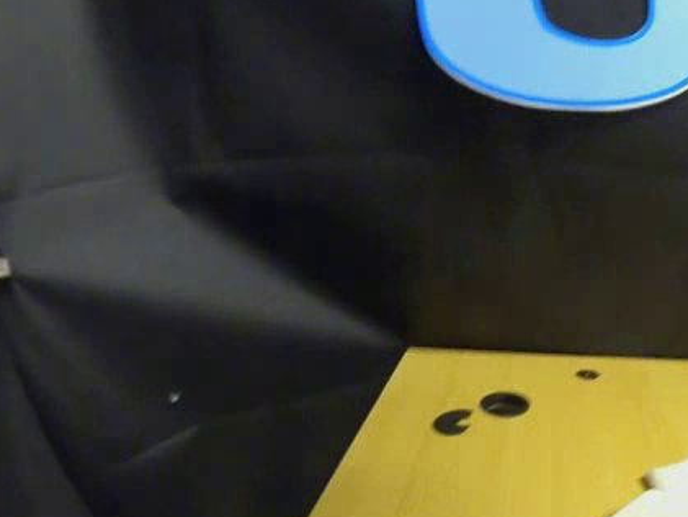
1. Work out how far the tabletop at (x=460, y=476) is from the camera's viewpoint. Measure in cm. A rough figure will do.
I'd say 39 centimeters.
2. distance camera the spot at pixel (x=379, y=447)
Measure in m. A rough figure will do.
Estimated at 0.45 meters.
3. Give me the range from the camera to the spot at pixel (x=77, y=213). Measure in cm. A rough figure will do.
I'd estimate 51 centimeters.
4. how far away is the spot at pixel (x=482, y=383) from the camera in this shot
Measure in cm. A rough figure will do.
That's 55 centimeters.
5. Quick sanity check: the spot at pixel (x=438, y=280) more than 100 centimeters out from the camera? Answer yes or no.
no
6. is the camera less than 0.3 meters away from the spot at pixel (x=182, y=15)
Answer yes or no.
no
